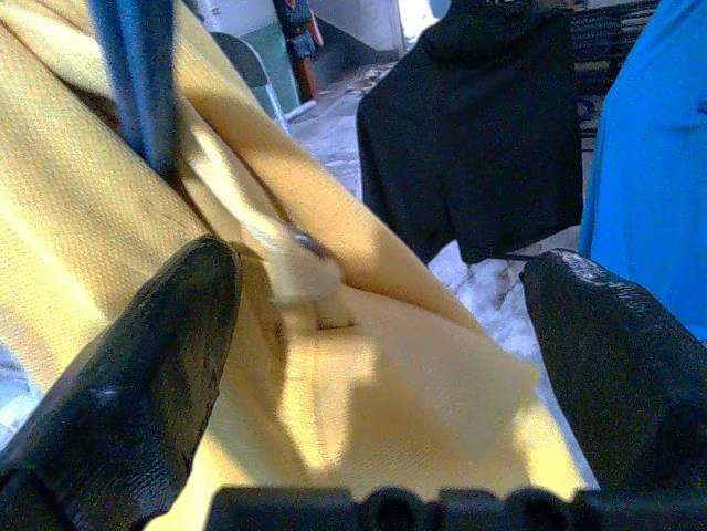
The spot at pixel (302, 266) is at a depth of 0.10 meters.
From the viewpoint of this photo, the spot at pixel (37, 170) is 0.08 meters away.
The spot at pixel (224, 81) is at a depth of 0.10 meters.
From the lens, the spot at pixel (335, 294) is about 0.10 meters away.
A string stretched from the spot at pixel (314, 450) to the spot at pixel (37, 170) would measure 0.08 meters.
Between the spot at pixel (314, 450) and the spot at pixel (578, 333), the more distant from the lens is the spot at pixel (314, 450).
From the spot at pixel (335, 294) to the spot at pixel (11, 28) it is 0.08 meters.
